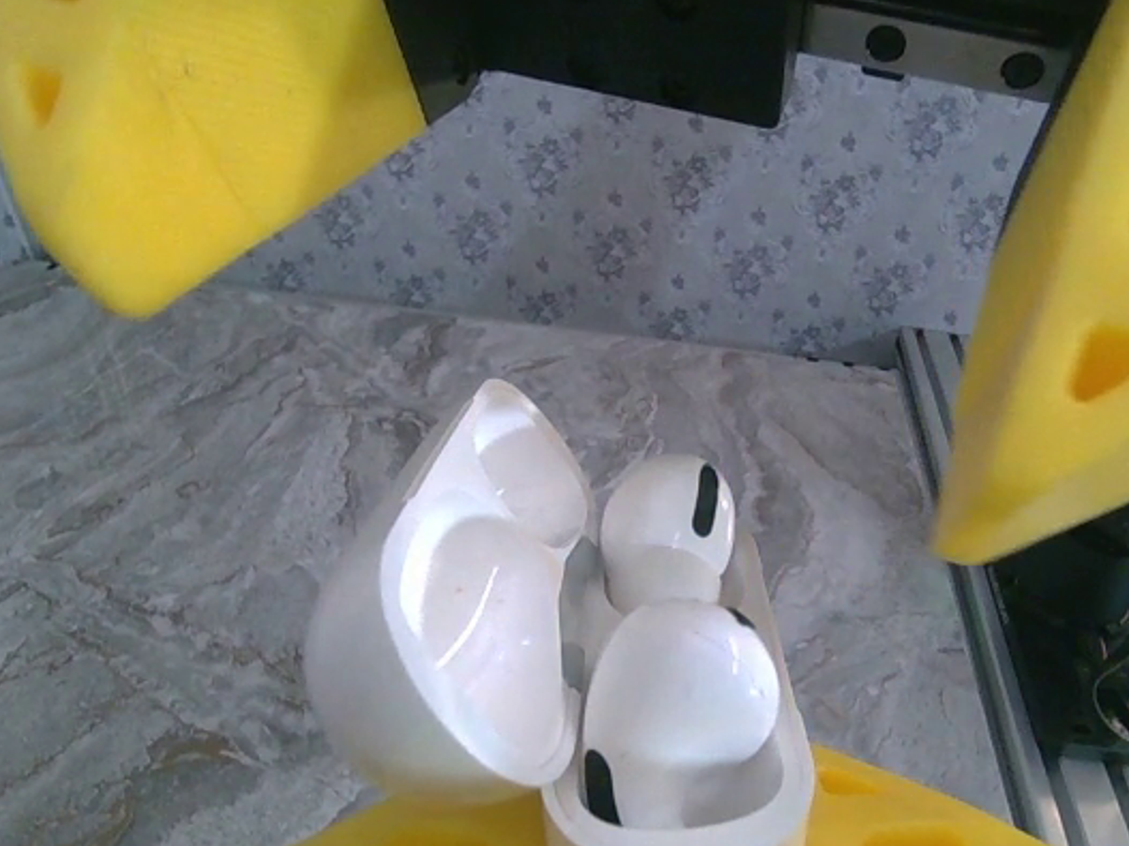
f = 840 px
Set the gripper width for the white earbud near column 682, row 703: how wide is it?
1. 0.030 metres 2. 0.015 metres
2.

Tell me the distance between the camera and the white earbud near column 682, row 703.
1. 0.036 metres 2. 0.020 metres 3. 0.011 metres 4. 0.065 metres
4.

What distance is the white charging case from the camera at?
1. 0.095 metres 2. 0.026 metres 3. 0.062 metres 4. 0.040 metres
3.

